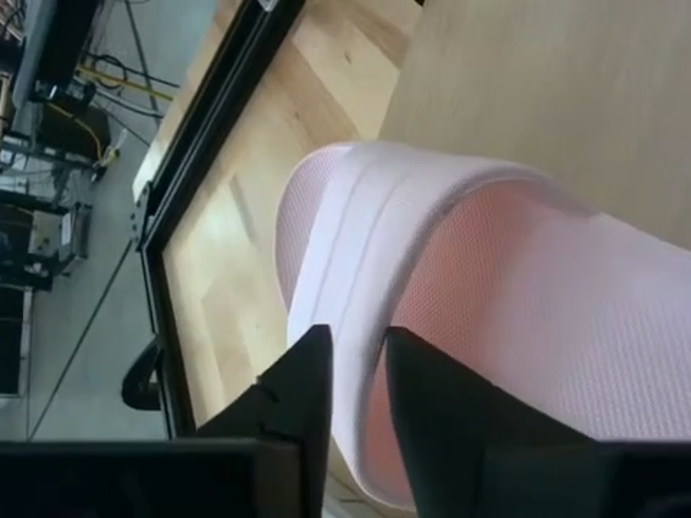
The estimated depth of pixel (23, 167) from the camera is 378.0cm.
The estimated depth of pixel (136, 334) from the camera is 272.1cm.
The estimated depth of pixel (618, 56) from the camera is 15.3cm.
The estimated depth of pixel (269, 289) from the camera is 34.6cm.
The estimated depth of pixel (12, 417) from the camera is 425.9cm.
